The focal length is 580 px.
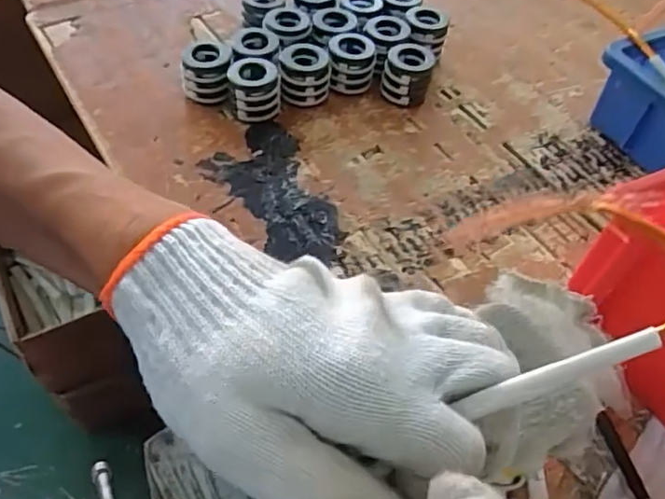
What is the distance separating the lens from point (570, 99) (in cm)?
65.0

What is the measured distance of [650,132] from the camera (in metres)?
0.549

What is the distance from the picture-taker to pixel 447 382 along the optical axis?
0.205 meters

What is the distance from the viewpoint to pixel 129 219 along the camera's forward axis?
0.711ft

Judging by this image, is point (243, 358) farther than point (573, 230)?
No

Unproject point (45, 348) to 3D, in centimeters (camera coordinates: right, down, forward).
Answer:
(-45.9, 15.8, 90.1)

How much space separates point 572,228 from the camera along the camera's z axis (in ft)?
1.711

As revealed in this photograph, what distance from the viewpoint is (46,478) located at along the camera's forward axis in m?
1.085

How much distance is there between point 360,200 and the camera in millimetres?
517

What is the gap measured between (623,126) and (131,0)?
562 mm

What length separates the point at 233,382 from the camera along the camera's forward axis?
0.181m

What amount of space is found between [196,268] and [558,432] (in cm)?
18.8

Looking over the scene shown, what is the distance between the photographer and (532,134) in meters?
0.600

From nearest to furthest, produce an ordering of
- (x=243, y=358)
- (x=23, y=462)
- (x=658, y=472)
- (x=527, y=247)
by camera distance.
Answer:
1. (x=243, y=358)
2. (x=658, y=472)
3. (x=527, y=247)
4. (x=23, y=462)

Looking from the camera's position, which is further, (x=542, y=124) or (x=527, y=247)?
(x=542, y=124)

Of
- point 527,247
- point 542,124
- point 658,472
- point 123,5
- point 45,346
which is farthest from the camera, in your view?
point 45,346

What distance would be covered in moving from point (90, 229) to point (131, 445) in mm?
1041

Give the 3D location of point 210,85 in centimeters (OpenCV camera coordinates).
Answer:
(-11.9, -15.8, 56.2)

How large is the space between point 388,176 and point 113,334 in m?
0.570

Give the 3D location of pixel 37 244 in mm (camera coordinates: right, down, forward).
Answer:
(-123, -2, 237)

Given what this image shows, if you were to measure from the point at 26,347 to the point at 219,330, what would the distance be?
2.731 ft

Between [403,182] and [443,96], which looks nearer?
[403,182]

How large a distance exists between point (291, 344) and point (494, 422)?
8.5 centimetres
